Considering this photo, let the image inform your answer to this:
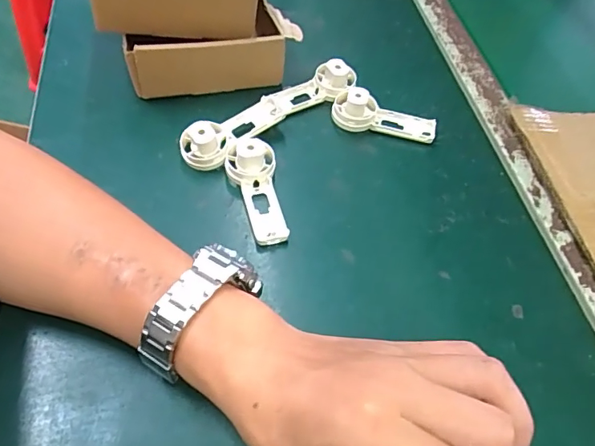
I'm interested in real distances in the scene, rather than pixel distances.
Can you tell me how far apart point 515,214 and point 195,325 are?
0.926 feet

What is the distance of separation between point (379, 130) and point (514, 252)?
15.4 cm

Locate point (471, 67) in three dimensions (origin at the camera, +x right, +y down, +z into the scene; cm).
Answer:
(18.5, -16.5, 51.6)

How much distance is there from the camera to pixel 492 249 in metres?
0.375

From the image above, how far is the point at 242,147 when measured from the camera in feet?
1.237

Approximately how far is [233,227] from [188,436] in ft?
0.489

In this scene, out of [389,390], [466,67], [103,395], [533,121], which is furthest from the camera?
[466,67]

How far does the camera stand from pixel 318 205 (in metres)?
0.391

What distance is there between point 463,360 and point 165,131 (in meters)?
0.306

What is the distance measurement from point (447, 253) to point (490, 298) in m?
0.045

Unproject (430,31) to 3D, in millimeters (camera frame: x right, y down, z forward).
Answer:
(149, -215, 544)

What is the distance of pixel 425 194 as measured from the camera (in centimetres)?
40.3

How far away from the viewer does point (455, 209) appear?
15.67 inches

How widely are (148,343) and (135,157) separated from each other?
0.190m

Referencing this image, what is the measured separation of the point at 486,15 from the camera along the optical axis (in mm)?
984

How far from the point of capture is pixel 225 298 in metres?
0.274

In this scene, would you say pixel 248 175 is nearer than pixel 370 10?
Yes

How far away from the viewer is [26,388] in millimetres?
288

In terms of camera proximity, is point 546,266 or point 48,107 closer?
point 546,266

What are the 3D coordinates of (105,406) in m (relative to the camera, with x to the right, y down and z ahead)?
(-0.113, 0.108, 0.286)

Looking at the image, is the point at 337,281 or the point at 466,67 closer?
the point at 337,281

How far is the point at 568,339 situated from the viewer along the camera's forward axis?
1.102ft

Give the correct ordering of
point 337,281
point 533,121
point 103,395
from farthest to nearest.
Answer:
point 533,121 → point 337,281 → point 103,395
